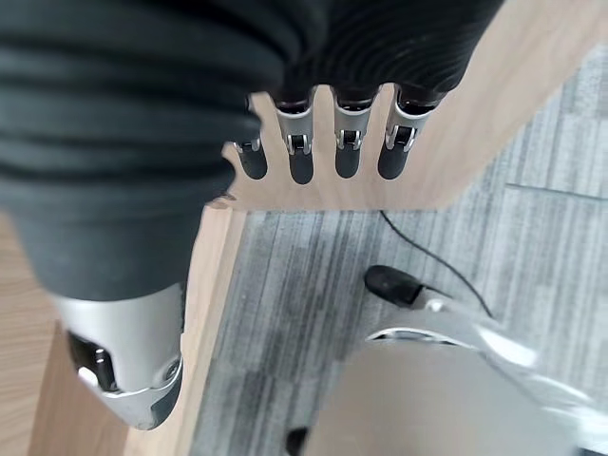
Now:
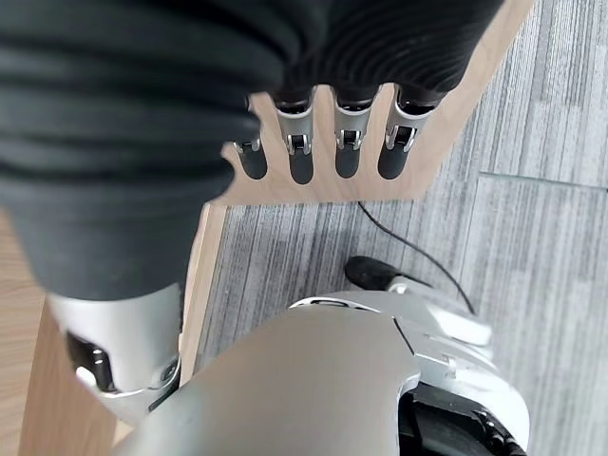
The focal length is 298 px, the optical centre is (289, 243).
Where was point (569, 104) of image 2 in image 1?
[600, 117]
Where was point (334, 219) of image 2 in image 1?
[355, 227]
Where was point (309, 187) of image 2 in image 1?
[333, 195]
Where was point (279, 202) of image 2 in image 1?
[300, 209]
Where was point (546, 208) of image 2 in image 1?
[574, 223]
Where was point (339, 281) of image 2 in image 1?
[358, 290]
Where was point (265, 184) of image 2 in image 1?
[287, 190]
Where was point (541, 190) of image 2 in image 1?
[568, 204]
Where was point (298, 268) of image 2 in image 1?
[317, 275]
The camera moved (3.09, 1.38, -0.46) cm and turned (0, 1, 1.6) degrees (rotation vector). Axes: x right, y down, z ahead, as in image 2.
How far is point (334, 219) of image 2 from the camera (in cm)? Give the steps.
Match in image 1: (355, 227)
Lens distortion: small
Corrected for the turn = (355, 227) rotated by (0, -1, -1.6) degrees = (349, 225)
Parallax in x = 349 − 334 = 15 px
Pixels from centre = 349 − 289 = 60 px
Depth = (focal length × move right − pixels from centre × move ahead) ÷ parallax = (298 × 3.09 − 60 × (-0.46)) ÷ 15 = (920.82 − (-27.6)) ÷ 15 = 948.42 ÷ 15 = 63.2 cm
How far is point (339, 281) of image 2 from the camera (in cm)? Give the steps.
Match in image 1: (358, 290)
Lens distortion: small
Corrected for the turn = (358, 290) rotated by (0, -1, -1.6) degrees = (354, 288)
Parallax in x = 354 − 339 = 15 px
Pixels from centre = 354 − 289 = 65 px
Depth = (focal length × move right − pixels from centre × move ahead) ÷ parallax = (298 × 3.09 − 65 × (-0.46)) ÷ 15 = (920.82 − (-29.9)) ÷ 15 = 950.72 ÷ 15 = 63.4 cm
